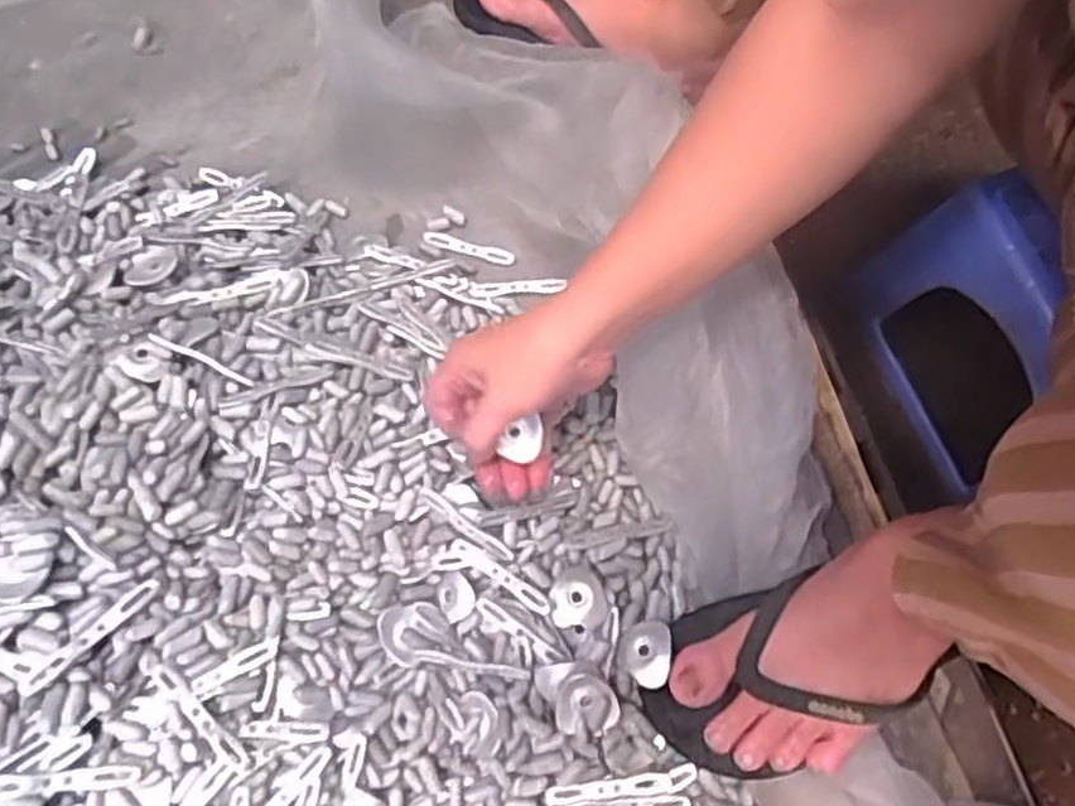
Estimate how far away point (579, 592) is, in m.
0.503
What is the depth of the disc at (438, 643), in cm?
49.3
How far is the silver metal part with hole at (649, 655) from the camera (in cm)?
49.3
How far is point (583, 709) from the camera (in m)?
0.471
